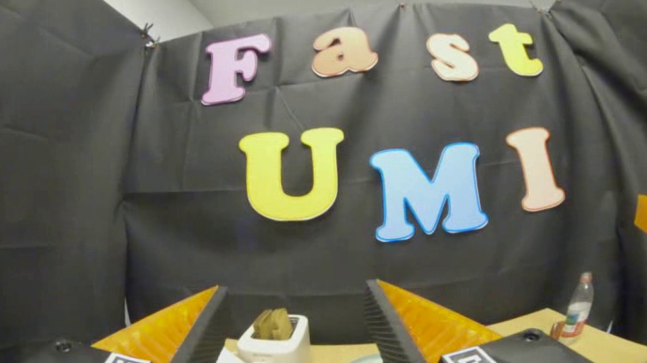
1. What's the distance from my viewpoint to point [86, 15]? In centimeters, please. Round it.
About 74 centimeters from the camera.
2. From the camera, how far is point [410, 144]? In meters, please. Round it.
That's 0.91 meters.
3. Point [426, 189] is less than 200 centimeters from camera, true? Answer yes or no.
Yes
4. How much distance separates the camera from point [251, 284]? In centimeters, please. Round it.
Roughly 90 centimeters.
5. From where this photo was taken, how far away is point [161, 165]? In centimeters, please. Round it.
About 101 centimeters.
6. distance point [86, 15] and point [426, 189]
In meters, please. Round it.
Somewhere around 1.49 meters.
